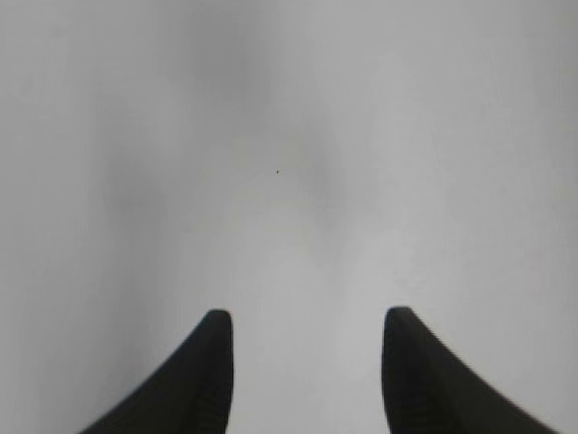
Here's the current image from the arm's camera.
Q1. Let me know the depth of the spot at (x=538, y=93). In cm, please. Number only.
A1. 32

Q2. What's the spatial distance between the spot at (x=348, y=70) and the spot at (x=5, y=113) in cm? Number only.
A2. 23

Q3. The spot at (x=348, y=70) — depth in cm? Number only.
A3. 32

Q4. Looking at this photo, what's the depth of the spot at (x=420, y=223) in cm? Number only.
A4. 33

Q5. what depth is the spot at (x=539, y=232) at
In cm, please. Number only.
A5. 32

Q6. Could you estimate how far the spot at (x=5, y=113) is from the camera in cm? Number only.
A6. 34

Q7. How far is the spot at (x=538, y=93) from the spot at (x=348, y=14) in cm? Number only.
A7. 13

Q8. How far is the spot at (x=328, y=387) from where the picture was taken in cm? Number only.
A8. 34

